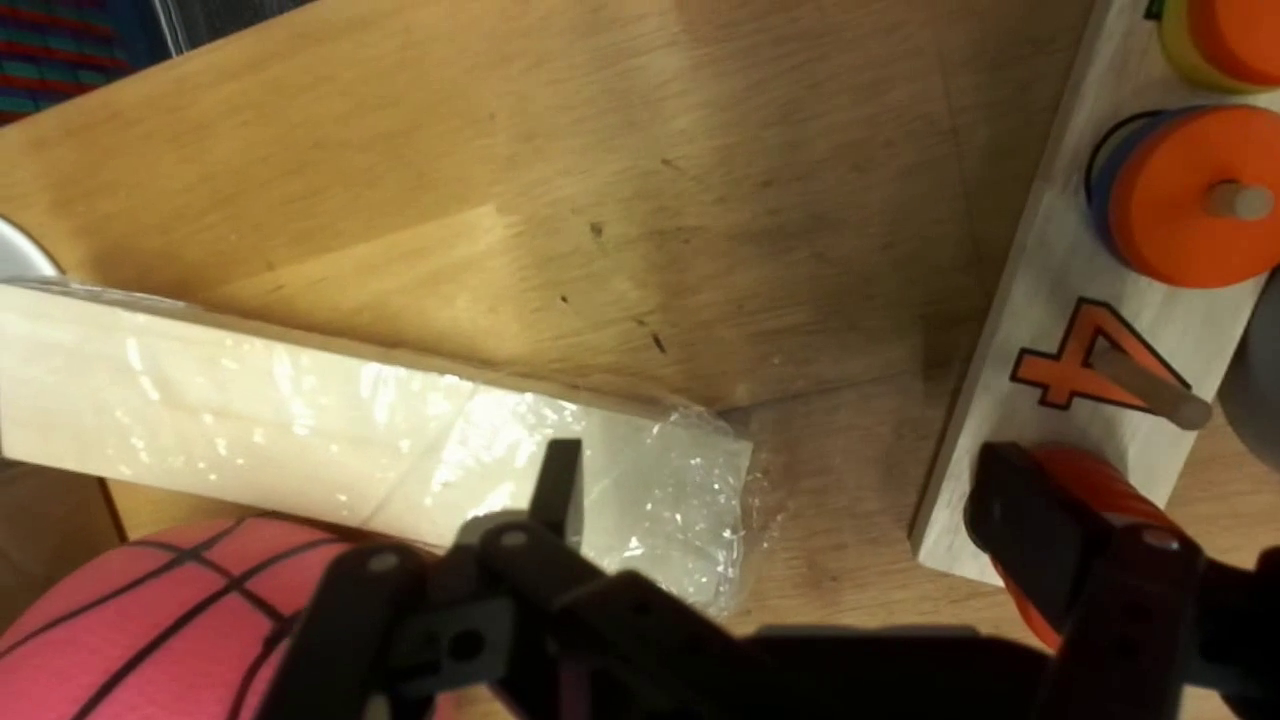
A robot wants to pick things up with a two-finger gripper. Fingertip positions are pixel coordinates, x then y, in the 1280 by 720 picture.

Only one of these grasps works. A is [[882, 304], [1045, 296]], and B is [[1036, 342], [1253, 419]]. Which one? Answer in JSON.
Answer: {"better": "B", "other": "misses"}

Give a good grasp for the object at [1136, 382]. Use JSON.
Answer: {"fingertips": [[1099, 432], [1178, 321]]}

